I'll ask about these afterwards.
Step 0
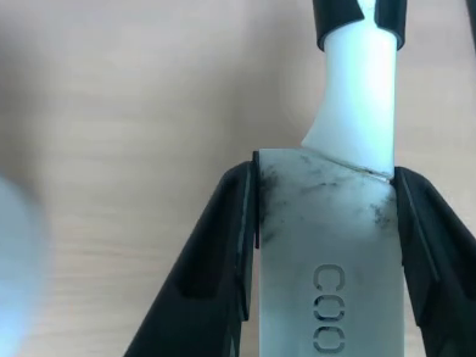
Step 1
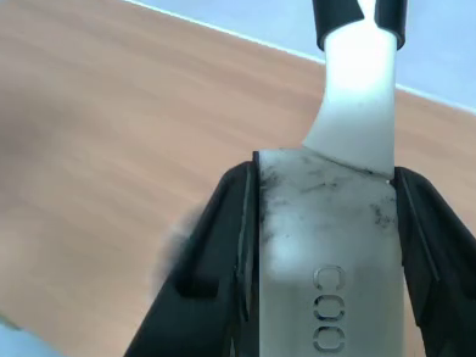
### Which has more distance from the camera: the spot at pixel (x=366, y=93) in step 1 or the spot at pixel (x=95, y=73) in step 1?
The spot at pixel (x=95, y=73) in step 1

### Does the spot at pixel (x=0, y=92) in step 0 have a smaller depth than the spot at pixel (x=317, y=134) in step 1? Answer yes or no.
No

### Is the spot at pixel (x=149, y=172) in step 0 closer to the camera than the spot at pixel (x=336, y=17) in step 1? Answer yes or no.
No

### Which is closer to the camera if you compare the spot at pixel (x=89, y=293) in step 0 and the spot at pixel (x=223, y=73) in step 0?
The spot at pixel (x=89, y=293) in step 0

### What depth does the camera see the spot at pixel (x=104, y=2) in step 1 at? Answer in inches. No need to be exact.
37in

